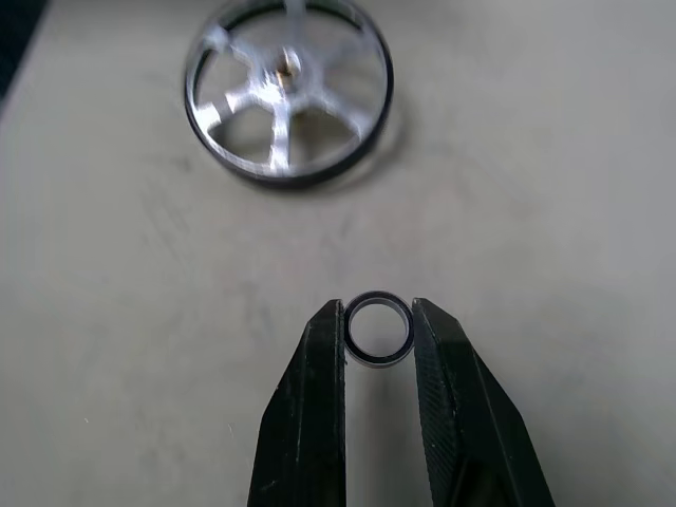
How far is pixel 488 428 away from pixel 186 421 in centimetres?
9.2

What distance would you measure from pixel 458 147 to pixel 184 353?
0.414 ft

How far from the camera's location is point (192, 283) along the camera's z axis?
0.472 ft

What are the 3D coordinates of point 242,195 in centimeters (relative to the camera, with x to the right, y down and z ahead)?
(-3.4, -2.1, 15.9)

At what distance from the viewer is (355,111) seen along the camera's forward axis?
14.6cm

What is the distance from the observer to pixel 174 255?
149mm

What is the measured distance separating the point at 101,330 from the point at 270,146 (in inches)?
3.54

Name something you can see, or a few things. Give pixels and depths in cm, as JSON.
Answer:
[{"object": "spoked rotor", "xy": [288, 91], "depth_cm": 14.6}]

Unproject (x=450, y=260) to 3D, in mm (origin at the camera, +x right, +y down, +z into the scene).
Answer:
(41, 3, 146)

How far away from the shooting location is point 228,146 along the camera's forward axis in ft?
0.545

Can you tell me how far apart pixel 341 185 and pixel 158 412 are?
98 millimetres

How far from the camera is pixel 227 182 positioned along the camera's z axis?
0.530ft

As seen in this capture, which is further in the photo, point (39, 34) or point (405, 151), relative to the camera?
point (39, 34)

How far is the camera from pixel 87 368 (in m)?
0.131

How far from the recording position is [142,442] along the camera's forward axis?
120 millimetres

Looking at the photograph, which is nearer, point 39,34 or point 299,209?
point 299,209

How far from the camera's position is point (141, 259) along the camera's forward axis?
149 mm

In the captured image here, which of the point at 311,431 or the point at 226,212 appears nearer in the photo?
the point at 311,431
